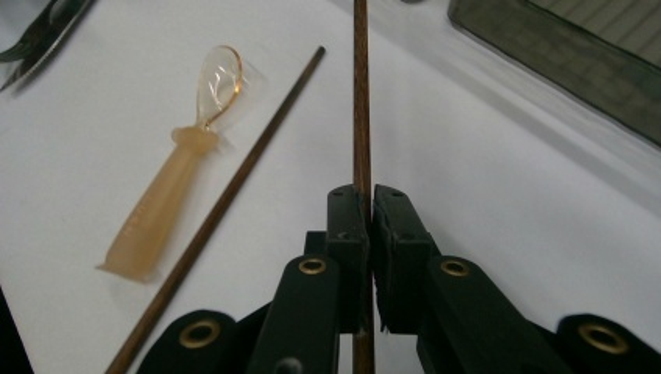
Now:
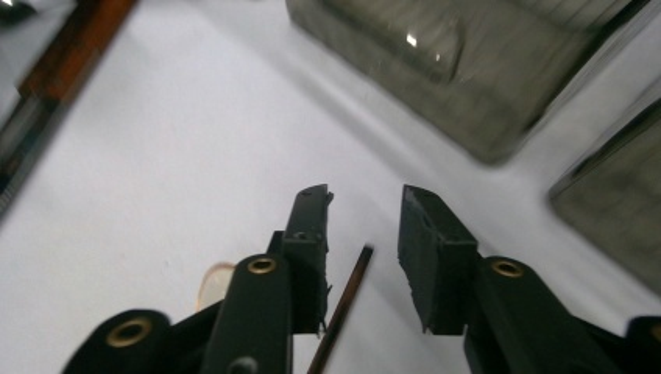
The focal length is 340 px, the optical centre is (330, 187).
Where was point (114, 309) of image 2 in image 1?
[139, 97]
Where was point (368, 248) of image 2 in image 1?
[321, 51]
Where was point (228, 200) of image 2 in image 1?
[223, 33]
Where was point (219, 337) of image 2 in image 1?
on the gripper
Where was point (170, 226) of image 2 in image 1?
[180, 50]
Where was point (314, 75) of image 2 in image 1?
out of view
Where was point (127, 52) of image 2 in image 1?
out of view
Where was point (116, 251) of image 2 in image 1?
[140, 67]
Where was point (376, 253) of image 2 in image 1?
[326, 54]
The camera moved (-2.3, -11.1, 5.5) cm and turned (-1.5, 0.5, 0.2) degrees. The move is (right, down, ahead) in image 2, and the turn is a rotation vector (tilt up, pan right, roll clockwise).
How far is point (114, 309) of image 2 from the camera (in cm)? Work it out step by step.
In image 1: (139, 97)
Lens distortion: small
With the camera's turn undone = (139, 97) rotated by (1.5, -0.5, -0.2) degrees = (133, 88)
Disparity in y = 88 - 309 = -221 px
Pixels from centre = 88 - 187 = -99 px
Depth = (focal length × move down - pixels from centre × move ahead) / disparity = (340 × (-11.1) - (-99) × 5.5) / (-221) = (-3774 - (-544.5)) / (-221) = -3229.5 / (-221) = 14.6 cm
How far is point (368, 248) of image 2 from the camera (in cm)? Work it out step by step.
In image 1: (321, 51)
Lens distortion: small
With the camera's turn undone = (321, 51) rotated by (1.5, -0.5, -0.2) degrees = (317, 41)
Disparity in y = 41 - 248 = -207 px
Pixels from centre = 41 - 187 = -146 px
Depth = (focal length × move down - pixels from centre × move ahead) / disparity = (340 × (-11.1) - (-146) × 5.5) / (-207) = (-3774 - (-803)) / (-207) = -2971 / (-207) = 14.4 cm
